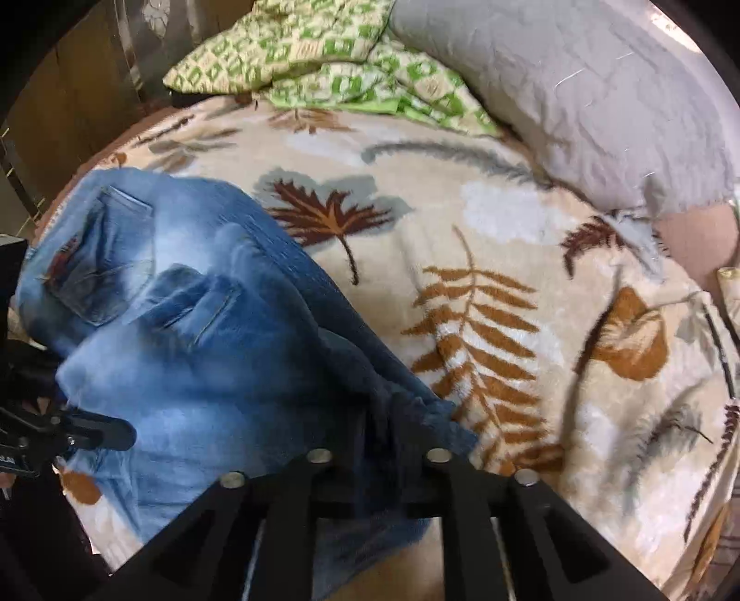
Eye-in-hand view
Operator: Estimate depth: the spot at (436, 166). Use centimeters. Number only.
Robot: 25.1
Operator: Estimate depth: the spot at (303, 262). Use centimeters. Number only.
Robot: 14.8
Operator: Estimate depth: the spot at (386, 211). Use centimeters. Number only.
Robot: 21.5
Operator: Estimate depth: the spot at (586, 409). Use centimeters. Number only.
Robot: 13.4
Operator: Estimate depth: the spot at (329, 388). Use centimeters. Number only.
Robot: 11.5
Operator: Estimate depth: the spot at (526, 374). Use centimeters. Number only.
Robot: 16.0
